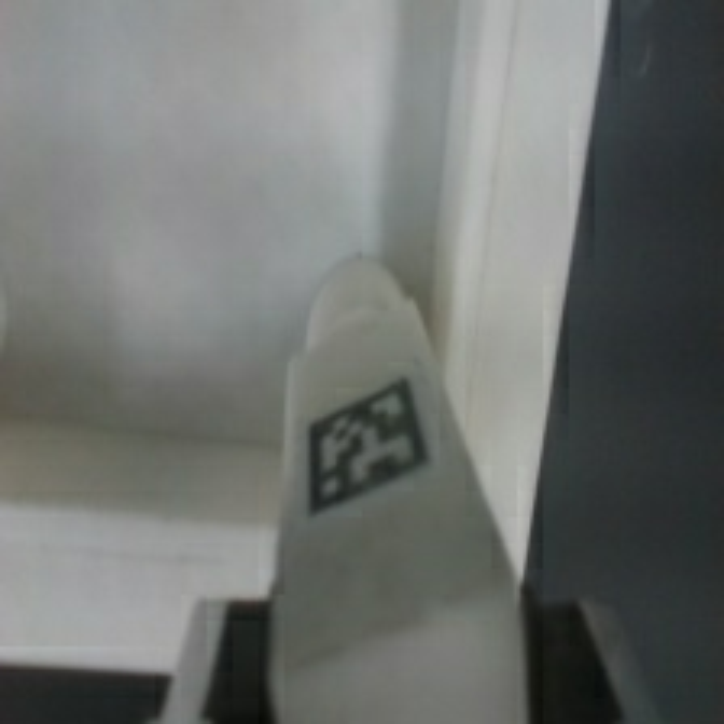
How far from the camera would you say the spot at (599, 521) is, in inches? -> Approximately 6.8 inches.
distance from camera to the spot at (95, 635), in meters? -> It's about 0.132 meters away.
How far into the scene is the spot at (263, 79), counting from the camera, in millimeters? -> 135 millimeters.
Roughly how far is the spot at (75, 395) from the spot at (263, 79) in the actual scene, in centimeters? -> About 7.5 centimeters apart.
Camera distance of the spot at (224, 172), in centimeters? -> It's roughly 13.9 centimeters from the lens.
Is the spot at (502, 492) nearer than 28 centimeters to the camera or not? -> yes
